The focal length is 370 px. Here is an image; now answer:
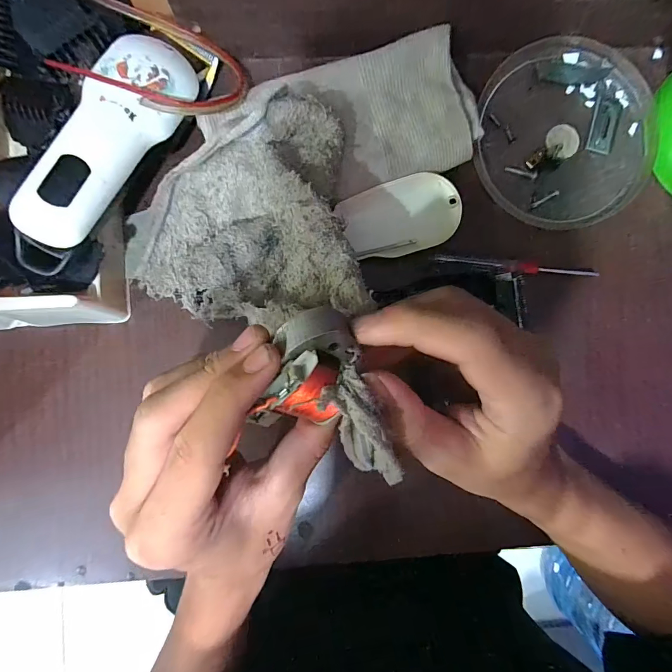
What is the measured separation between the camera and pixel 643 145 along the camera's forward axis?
282mm

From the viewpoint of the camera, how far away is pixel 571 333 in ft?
0.93

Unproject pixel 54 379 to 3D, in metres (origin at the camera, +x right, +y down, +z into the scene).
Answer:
(-0.200, 0.031, 0.266)

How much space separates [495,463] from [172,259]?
22.7cm

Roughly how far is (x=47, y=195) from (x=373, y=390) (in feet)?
0.67

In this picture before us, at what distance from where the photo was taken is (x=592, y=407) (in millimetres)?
276

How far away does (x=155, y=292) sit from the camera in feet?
0.81

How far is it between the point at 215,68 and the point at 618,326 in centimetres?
35.2

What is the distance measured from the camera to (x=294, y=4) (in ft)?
0.84

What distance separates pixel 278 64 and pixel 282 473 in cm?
29.0

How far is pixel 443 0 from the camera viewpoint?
0.827 ft

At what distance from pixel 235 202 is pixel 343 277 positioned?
97 mm

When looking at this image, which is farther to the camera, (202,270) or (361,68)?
(361,68)

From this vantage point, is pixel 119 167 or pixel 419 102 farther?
pixel 419 102

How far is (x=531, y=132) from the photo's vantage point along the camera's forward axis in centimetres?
28.4

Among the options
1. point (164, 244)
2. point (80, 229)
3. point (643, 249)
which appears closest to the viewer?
point (80, 229)

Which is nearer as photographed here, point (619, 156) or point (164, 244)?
point (164, 244)

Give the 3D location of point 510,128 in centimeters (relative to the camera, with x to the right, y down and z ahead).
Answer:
(13.1, -15.5, 28.2)

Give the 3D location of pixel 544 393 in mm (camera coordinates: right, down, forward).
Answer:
(76, 21, 133)

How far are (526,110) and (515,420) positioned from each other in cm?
26.0

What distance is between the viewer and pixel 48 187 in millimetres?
204

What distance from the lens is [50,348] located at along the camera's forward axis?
0.27 metres

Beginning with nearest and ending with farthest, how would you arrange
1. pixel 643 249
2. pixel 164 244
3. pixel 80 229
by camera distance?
pixel 80 229, pixel 164 244, pixel 643 249
